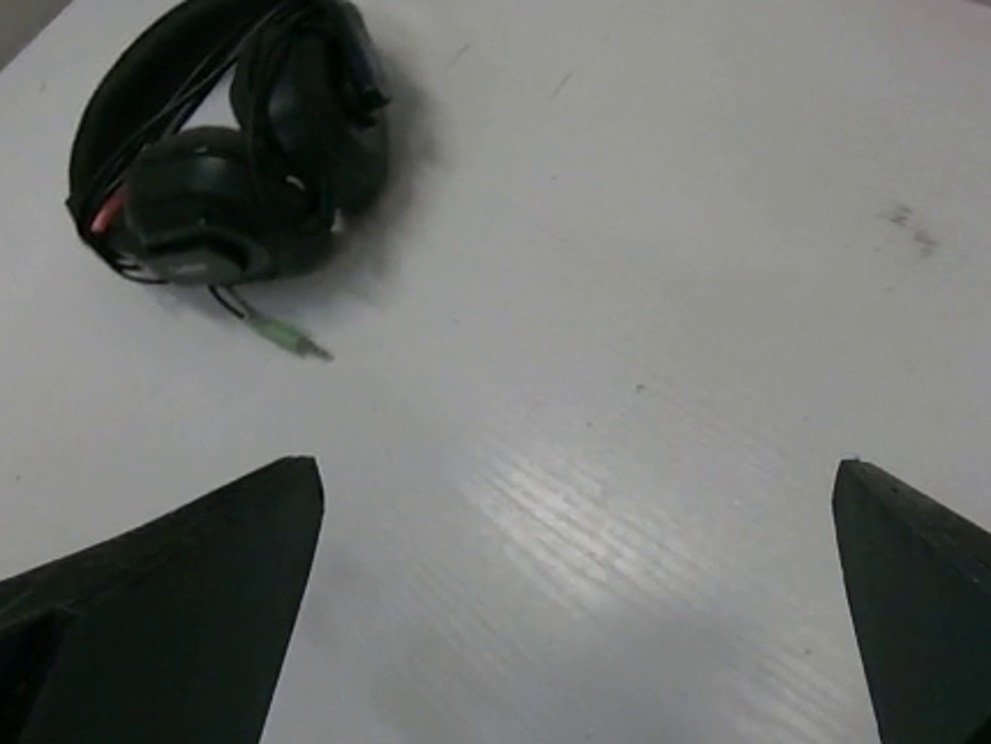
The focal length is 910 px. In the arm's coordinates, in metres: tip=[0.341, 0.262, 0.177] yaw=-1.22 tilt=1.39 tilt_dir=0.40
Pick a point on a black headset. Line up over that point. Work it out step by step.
Black headset: at (232, 144)
Spot straight below the gripper: (745, 667)
Offset right in the picture: about -0.174 m
Offset up in the picture: about 0.194 m
Picture right, in the arm's axes = (cos(yaw), sin(yaw)) = (cos(-1.22), sin(-1.22)) = (0.344, -0.939)
Picture up, in the arm's axes = (-sin(yaw), cos(yaw)) = (0.939, 0.344)
Move = offset right * picture right + offset up * picture up = -0.174 * (0.344, -0.939) + 0.194 * (0.939, 0.344) = (0.122, 0.230) m
New position = tip + move = (0.341, 0.262) + (0.122, 0.230) = (0.463, 0.492) m
Distance to move = sqrt(0.122^2 + 0.230^2) = 0.260 m
Lined up before the move (within 0.02 m)? 0.260 >= 0.02, so no
